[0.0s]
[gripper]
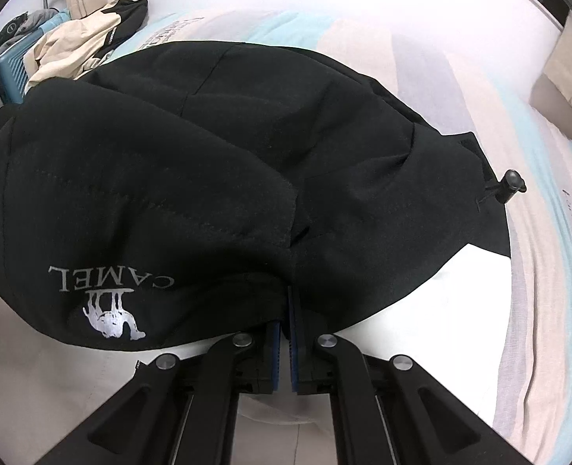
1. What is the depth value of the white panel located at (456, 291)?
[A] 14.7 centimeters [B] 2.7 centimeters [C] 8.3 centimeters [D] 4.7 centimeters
[A] 14.7 centimeters
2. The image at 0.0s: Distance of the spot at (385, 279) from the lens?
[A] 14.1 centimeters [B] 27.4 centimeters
[A] 14.1 centimeters
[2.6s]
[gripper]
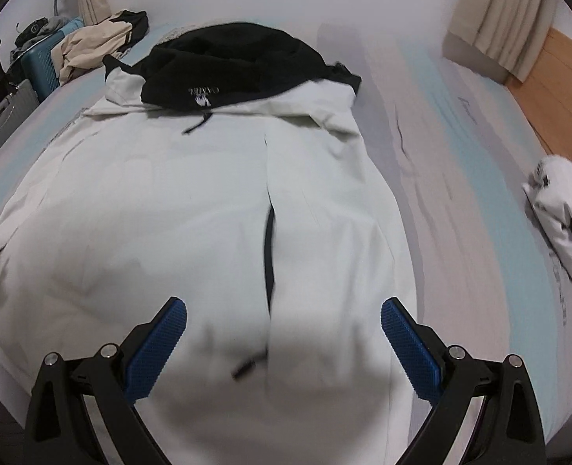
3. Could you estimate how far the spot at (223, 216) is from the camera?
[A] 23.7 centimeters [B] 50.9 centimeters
[A] 23.7 centimeters
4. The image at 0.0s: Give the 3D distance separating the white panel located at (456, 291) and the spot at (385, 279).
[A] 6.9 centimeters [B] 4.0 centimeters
[A] 6.9 centimeters
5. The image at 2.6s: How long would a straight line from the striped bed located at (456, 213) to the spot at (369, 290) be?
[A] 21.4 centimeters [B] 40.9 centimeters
[A] 21.4 centimeters
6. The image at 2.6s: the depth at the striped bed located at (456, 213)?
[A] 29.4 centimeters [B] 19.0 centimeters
[A] 29.4 centimeters
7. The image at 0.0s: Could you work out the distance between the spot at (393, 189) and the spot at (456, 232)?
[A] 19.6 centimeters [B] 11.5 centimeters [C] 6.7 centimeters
[C] 6.7 centimeters
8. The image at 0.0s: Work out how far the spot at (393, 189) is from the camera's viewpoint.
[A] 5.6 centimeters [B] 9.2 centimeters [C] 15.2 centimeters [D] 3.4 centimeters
[C] 15.2 centimeters
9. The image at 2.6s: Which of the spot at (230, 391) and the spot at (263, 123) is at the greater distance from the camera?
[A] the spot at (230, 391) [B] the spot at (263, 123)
[B] the spot at (263, 123)
